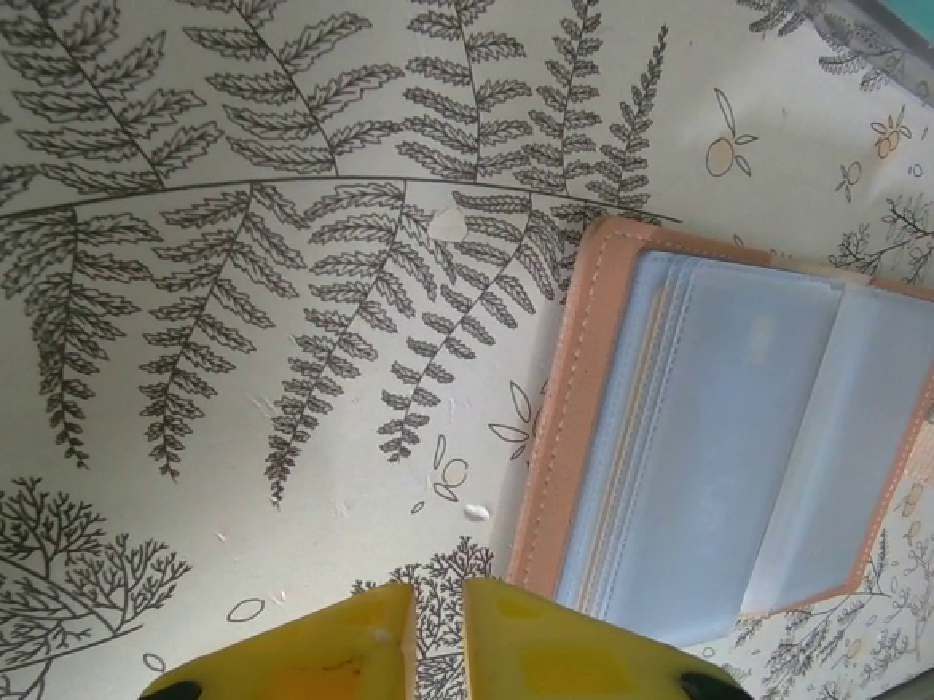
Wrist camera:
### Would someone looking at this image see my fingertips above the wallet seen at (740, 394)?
No

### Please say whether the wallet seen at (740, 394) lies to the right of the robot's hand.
Yes

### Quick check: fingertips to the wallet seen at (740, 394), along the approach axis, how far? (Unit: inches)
2.2 inches

